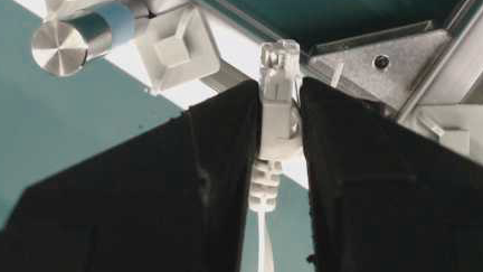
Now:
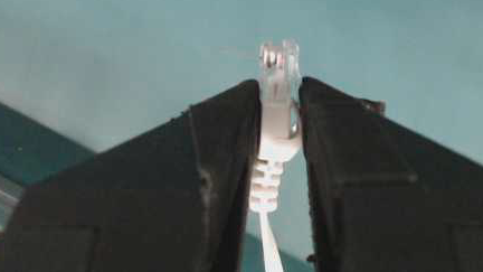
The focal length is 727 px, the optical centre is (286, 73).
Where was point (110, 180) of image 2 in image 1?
on the gripper
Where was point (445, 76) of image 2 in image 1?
out of view
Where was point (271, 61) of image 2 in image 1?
moved
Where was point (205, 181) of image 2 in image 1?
on the gripper
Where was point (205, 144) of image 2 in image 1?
on the gripper
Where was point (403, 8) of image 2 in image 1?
out of view
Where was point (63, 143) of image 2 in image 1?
out of view
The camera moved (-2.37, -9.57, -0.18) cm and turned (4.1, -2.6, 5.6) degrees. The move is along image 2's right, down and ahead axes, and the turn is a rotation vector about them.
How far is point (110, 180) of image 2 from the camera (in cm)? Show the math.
Match in image 1: it moves with the camera, so can't triangulate
Depth ~ 8.7 cm
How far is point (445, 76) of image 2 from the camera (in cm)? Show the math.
Match in image 1: out of view, so can't triangulate
Depth ~ 21.7 cm
